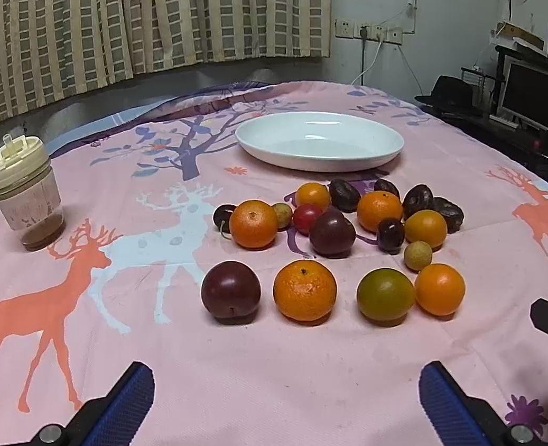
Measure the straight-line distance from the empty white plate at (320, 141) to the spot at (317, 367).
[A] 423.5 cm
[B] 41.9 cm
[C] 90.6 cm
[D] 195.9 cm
B
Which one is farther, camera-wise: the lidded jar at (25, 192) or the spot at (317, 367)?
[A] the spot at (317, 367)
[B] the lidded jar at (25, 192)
B
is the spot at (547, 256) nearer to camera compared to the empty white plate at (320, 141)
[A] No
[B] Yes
B
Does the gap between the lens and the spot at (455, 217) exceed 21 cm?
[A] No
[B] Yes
B
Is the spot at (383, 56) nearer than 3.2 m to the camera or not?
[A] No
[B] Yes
B
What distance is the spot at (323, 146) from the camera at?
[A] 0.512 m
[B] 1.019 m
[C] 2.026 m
A
